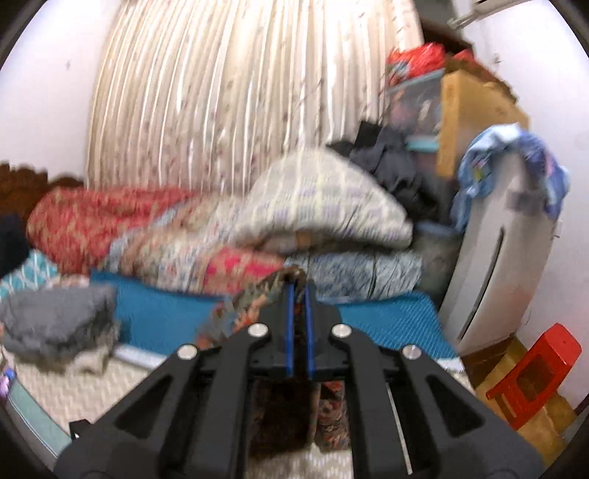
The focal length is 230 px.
**Question:** Tell me the distance between the camera and the spot at x=459, y=186. (Unit: centimetres)
**Answer:** The distance between the lens and the spot at x=459, y=186 is 61.2 centimetres.

**Question:** please estimate depth for the spot at x=331, y=140
(Unit: centimetres)
**Answer:** Relative to the camera, the spot at x=331, y=140 sits at a depth of 115.7 centimetres.

**Question:** I want to know how far the spot at x=262, y=96 is from the camera. (Unit: centimetres)
**Answer:** The depth of the spot at x=262, y=96 is 106.4 centimetres.

